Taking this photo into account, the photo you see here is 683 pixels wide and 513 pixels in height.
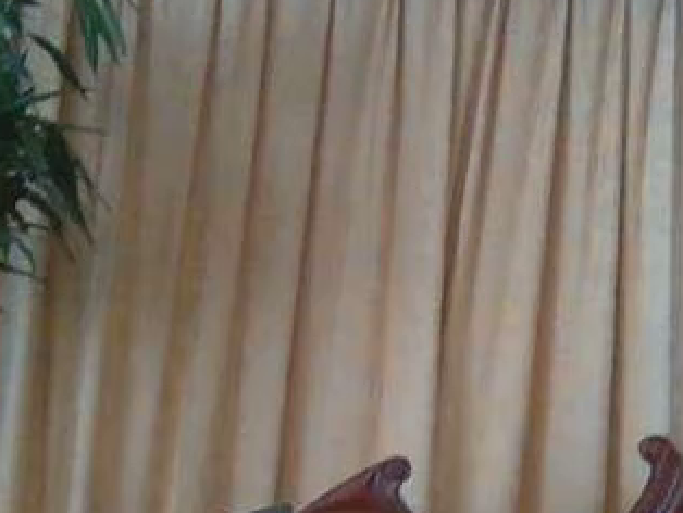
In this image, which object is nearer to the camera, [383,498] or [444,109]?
[383,498]

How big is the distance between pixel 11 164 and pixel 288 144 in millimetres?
844

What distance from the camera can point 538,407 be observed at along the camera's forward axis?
2.279 meters

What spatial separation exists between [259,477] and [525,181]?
1094 millimetres

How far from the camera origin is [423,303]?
2.327 m

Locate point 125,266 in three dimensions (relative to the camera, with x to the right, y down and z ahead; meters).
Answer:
(-0.578, 0.031, 2.423)

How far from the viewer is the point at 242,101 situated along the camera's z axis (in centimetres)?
248.5

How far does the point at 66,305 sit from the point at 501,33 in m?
1.428

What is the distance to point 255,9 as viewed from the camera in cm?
252.9

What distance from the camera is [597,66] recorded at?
2433 mm

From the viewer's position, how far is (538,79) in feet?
8.033

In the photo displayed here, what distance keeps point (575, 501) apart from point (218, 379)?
1.018 m

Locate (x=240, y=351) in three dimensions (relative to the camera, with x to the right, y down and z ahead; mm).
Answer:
(-268, 260, 2367)

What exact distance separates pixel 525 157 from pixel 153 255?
1.064 meters

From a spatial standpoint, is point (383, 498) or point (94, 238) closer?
point (383, 498)

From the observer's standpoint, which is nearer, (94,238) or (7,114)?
(7,114)

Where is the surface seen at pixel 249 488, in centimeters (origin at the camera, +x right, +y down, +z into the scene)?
(-24.4, 62.1, 230.2)

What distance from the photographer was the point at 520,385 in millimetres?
2283

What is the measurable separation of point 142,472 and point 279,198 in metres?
0.827

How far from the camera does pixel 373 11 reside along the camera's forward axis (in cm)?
251.3

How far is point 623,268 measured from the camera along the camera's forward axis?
2.308 m
